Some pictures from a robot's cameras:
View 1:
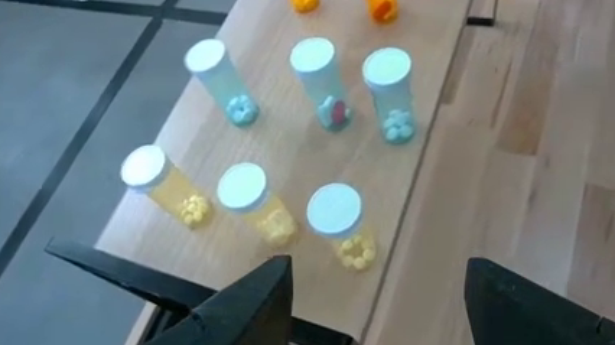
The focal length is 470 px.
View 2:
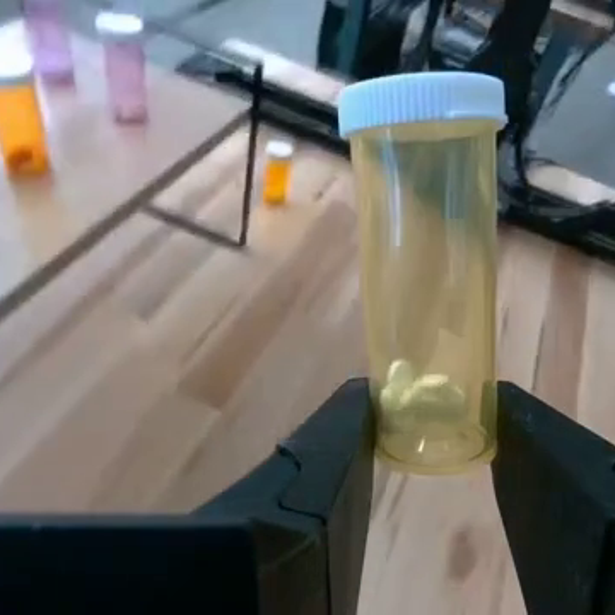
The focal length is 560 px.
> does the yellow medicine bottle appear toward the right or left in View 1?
Left
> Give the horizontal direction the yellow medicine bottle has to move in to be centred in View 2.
Left
